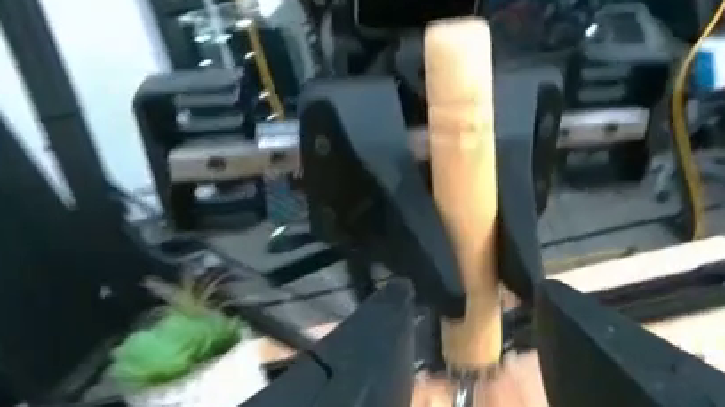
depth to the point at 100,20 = 3.453 m
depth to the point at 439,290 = 0.142 m
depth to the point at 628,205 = 3.216 m
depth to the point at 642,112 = 0.211 m
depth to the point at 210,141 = 0.203 m
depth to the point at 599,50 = 0.202 m
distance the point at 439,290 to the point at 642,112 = 0.126 m
